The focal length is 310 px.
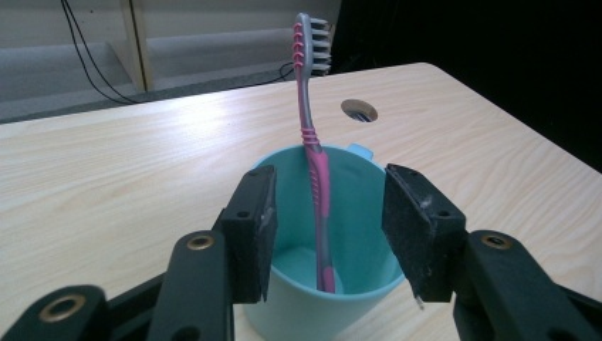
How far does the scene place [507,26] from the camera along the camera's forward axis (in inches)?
35.87

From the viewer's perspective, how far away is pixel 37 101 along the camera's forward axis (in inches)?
45.24

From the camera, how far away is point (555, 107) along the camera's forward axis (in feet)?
2.756

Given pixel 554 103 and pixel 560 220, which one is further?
pixel 554 103

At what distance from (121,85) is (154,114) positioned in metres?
1.231

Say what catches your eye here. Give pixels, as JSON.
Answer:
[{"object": "pink toothbrush", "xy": [313, 135]}]

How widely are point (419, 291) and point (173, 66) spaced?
5.484ft

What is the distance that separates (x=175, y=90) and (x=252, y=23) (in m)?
0.478

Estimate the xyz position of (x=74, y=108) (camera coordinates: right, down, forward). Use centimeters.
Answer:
(-85.7, -23.3, 115.9)

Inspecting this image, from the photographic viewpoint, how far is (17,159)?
9.54 inches

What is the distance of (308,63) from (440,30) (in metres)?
1.186

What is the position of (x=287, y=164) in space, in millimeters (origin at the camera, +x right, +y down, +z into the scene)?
(-7, -3, 170)

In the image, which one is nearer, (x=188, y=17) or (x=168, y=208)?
(x=168, y=208)

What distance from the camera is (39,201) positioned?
22.2cm

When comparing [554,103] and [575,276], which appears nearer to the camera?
[575,276]

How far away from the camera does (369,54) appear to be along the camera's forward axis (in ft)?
4.673

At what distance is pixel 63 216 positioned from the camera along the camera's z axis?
8.55 inches

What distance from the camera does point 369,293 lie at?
0.116 metres
